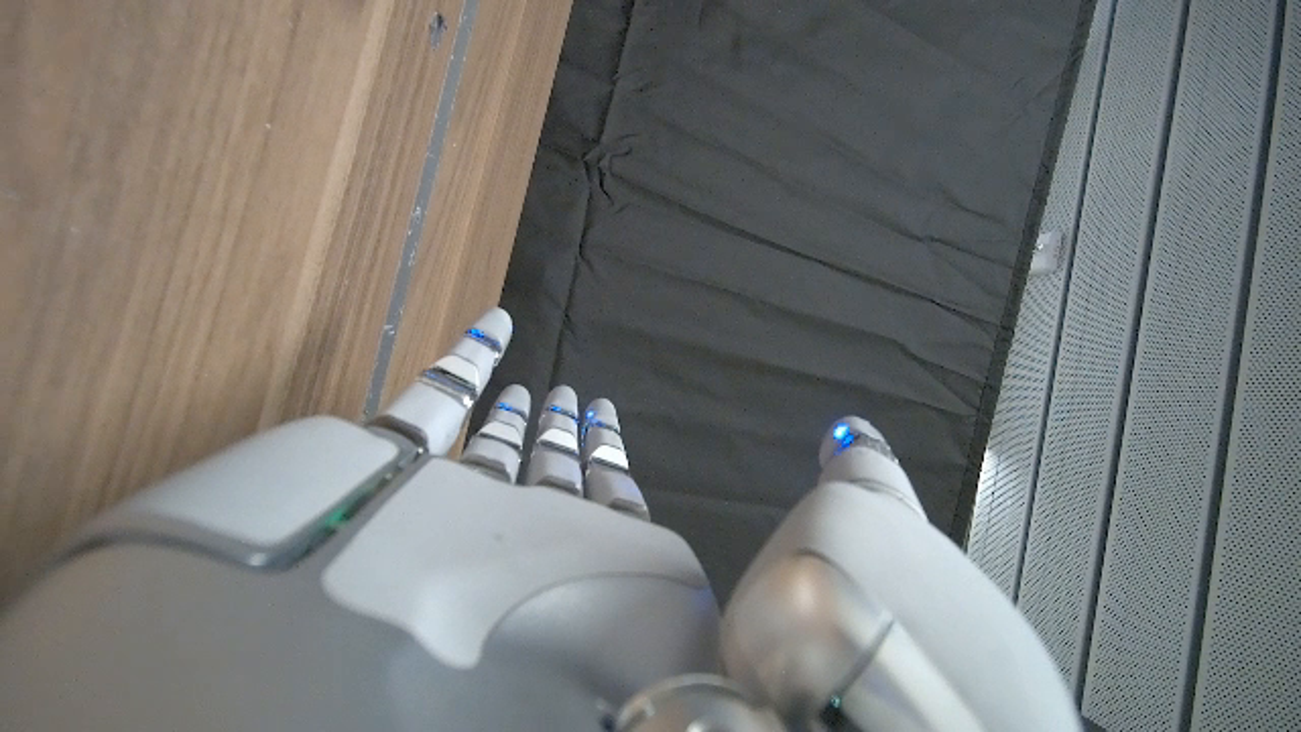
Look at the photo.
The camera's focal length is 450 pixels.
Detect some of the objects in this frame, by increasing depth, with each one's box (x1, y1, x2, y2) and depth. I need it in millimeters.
- black fabric sheet: [494, 0, 1088, 598], 680 mm
- perforated metal panel: [1018, 0, 1185, 689], 1231 mm
- perforated metal panel: [968, 0, 1114, 598], 1398 mm

